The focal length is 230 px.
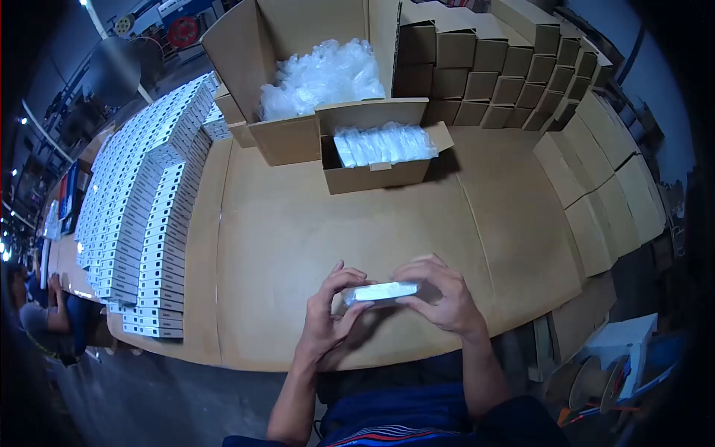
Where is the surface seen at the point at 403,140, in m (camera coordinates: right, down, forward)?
(0.103, -0.167, 0.434)

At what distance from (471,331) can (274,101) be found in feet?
1.799

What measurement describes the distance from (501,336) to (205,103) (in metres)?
1.685

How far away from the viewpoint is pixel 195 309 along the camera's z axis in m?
0.418

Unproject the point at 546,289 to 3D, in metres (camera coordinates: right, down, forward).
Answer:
(0.476, 0.161, 0.394)

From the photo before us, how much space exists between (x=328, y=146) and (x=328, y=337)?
14.54 inches

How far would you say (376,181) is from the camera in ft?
1.596

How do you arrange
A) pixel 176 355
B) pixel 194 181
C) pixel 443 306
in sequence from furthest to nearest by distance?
pixel 194 181 > pixel 176 355 > pixel 443 306

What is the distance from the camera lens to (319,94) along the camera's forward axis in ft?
1.422

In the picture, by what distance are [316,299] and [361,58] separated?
0.554 m

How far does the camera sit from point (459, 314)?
10.30 inches

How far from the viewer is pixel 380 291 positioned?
0.303 m

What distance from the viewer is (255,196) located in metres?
0.524

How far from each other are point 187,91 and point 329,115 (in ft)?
1.596

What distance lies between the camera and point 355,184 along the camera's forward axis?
0.487m

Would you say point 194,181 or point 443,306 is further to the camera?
point 194,181

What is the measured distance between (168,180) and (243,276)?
1.113 feet

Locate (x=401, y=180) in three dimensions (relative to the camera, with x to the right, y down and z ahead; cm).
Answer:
(10.9, -9.4, 49.2)

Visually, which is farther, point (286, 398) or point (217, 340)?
point (217, 340)

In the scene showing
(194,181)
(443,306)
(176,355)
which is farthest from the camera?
(194,181)

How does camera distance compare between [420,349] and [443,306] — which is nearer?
[443,306]

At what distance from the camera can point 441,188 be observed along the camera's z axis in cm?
50.7

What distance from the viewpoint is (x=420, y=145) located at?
16.84 inches
